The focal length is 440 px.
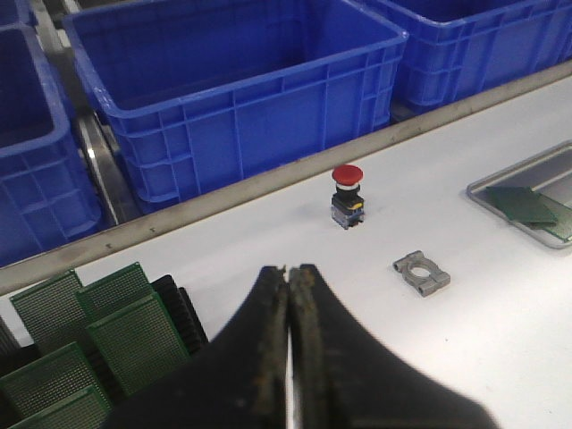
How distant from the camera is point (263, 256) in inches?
21.52

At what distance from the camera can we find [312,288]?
0.352 ft

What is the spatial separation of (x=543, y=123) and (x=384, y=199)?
35.2 centimetres

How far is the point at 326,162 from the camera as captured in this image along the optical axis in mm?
683

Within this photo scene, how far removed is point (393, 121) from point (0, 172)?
56.1cm

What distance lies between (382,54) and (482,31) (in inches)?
7.79

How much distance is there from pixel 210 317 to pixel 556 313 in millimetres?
356

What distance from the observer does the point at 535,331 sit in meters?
0.431

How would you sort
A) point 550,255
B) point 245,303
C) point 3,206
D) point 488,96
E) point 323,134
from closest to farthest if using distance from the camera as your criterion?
point 245,303, point 3,206, point 550,255, point 323,134, point 488,96

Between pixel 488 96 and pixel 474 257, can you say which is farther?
pixel 488 96

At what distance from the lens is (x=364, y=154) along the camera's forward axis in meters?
0.716

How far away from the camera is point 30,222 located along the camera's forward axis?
1.660 ft

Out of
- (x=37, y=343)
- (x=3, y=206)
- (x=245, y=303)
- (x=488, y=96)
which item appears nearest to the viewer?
(x=245, y=303)

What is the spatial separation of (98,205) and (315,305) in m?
0.548

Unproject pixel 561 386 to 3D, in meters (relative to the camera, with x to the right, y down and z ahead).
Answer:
(0.240, 0.167, 0.384)

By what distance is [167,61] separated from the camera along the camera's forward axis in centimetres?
78.7

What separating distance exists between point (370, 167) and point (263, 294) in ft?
1.975

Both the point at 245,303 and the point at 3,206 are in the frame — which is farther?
the point at 3,206

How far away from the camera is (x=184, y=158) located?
1.825 feet

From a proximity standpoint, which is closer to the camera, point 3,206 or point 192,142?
point 3,206

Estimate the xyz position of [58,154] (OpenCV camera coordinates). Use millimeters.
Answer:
(-242, -43, 469)

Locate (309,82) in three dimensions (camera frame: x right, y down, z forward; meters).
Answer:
(0.031, -0.149, 0.584)

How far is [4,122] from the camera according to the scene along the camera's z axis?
2.333 feet
